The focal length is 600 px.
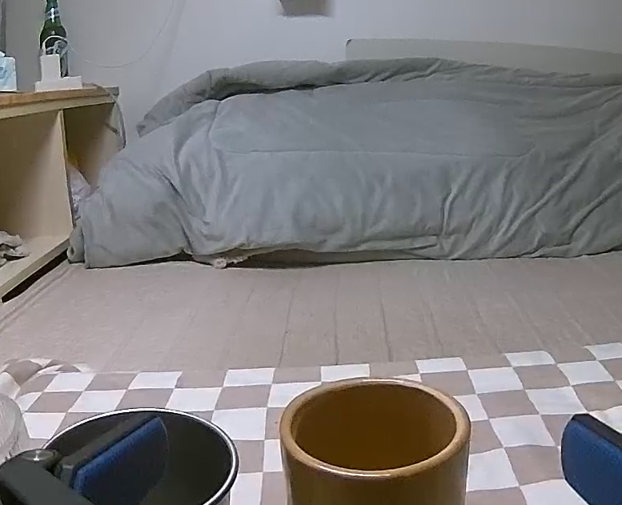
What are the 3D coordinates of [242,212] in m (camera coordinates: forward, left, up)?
(1.001, 0.115, 0.067)

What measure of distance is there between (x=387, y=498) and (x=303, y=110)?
1.028 meters

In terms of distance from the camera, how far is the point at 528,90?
1230 mm

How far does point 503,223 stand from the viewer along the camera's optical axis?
40.18 inches

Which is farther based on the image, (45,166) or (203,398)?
(45,166)

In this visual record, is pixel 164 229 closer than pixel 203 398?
No

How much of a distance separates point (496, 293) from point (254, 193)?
432 mm

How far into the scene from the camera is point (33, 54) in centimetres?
133.4

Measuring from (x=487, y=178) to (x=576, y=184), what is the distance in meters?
0.186

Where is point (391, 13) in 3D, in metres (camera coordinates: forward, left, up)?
(1.316, -0.179, 0.564)

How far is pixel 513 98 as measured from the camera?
1.204 meters

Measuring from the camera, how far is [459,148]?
42.04 inches

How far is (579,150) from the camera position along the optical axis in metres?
1.101

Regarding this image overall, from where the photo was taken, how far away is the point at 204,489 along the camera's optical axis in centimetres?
22.6

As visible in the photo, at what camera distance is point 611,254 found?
100.1cm

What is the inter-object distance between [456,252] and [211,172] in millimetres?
450

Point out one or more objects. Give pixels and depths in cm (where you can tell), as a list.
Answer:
- metal-rimmed cup (170, 484)
- brown cup (375, 484): 17.8 cm
- grey duvet (487, 160): 105.1 cm

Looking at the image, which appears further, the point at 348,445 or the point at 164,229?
the point at 164,229
